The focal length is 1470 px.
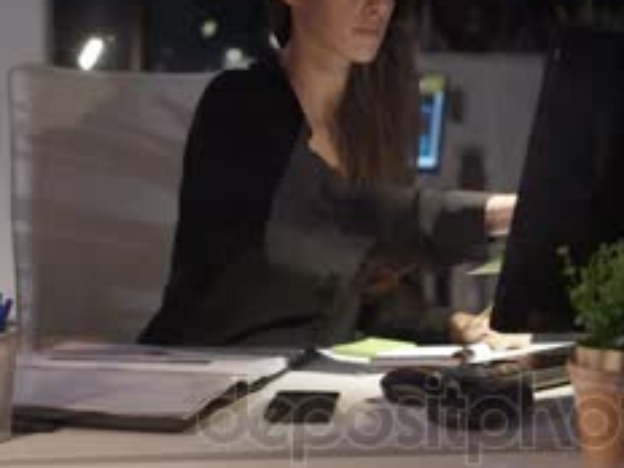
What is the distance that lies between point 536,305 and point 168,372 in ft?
1.55

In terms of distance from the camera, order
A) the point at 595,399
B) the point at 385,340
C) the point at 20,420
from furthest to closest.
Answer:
1. the point at 385,340
2. the point at 20,420
3. the point at 595,399

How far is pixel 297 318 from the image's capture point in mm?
2324

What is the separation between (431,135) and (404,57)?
5.5 inches

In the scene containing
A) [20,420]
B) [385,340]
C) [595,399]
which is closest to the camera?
[595,399]

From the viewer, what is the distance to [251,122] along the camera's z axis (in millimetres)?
2289

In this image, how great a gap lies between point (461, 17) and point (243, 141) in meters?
0.57

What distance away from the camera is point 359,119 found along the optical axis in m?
2.28

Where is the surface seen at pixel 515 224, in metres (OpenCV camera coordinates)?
(0.25, -0.01, 1.79)

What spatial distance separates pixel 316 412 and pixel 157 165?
72cm

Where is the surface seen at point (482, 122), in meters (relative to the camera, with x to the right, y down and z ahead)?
(0.30, -0.20, 2.59)

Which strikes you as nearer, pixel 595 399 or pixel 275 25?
pixel 595 399

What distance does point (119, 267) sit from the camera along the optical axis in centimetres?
228

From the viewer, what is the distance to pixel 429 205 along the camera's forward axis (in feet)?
7.59

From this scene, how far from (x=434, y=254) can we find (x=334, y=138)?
0.24 meters

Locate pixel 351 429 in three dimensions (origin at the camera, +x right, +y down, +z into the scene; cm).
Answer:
(4, 22, 165)

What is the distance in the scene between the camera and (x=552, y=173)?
5.84 ft

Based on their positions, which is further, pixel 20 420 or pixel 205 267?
pixel 205 267

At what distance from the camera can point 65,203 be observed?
2261mm

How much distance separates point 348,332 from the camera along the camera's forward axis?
2325 mm

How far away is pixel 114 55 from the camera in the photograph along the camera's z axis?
2370mm

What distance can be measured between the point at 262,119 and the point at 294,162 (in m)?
0.08
